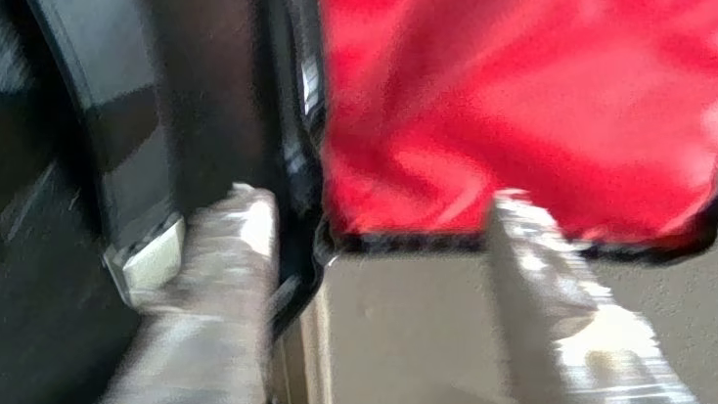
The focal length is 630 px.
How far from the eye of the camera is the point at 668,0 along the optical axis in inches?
9.34

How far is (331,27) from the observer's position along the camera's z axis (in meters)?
0.27

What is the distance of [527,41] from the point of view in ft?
0.84

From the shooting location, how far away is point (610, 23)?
246mm

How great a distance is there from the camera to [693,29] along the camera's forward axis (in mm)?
241

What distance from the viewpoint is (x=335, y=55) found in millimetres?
277

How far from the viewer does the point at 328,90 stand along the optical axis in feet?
0.94

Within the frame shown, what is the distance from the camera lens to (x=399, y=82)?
27.8 centimetres

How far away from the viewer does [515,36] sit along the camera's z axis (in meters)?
0.26
